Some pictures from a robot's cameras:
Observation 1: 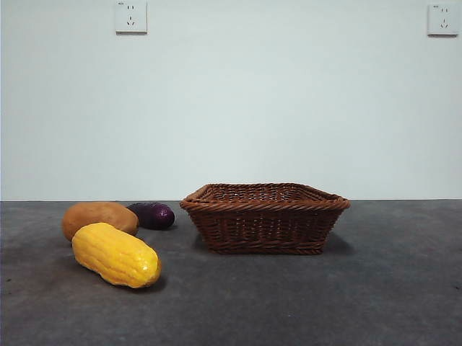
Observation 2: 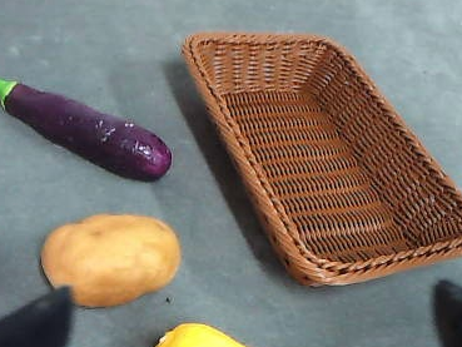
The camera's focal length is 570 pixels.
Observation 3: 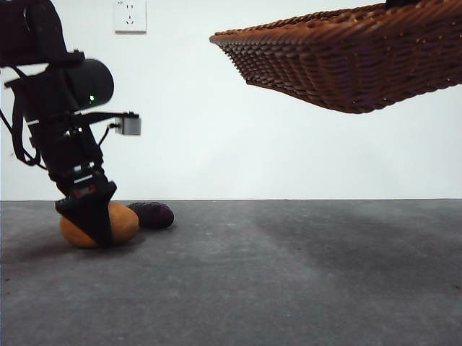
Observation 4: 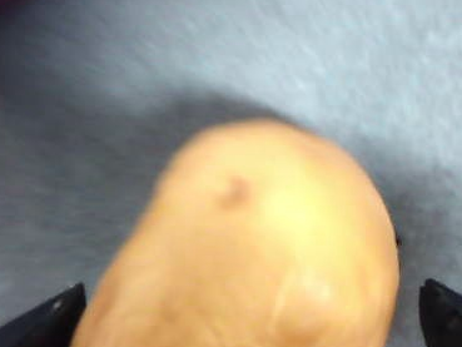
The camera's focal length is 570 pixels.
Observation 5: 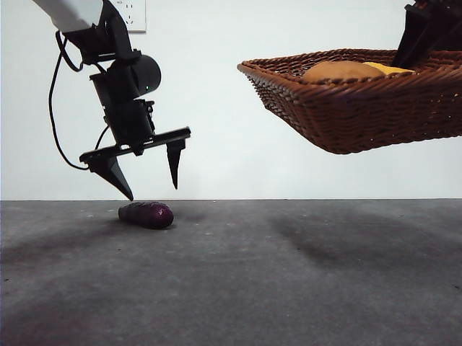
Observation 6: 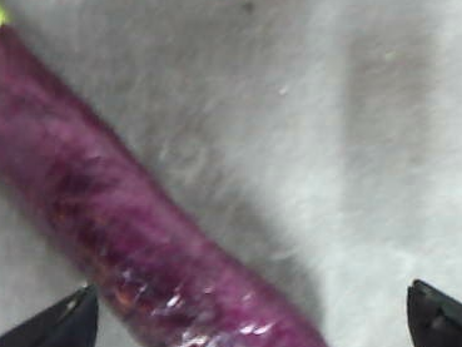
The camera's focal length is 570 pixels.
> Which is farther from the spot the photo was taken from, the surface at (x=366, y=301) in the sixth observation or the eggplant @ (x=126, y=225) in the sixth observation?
The surface at (x=366, y=301) in the sixth observation
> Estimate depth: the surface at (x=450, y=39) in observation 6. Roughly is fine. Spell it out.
Eight inches
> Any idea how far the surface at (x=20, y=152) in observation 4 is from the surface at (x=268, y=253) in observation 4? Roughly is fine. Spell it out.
Four inches
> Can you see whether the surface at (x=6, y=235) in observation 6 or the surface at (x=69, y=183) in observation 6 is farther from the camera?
The surface at (x=6, y=235) in observation 6
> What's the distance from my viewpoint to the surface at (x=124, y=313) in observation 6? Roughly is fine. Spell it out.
Six inches
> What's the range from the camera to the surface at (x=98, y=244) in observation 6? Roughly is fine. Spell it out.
Six inches
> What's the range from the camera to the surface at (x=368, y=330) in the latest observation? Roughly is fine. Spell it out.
Eight inches
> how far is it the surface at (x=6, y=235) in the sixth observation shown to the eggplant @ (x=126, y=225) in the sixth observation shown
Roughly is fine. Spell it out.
Two inches
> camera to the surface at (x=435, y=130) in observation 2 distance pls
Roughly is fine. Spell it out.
Twenty-seven inches
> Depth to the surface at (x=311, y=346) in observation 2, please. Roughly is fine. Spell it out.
Seventeen inches
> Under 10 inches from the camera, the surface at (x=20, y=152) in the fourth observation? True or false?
True
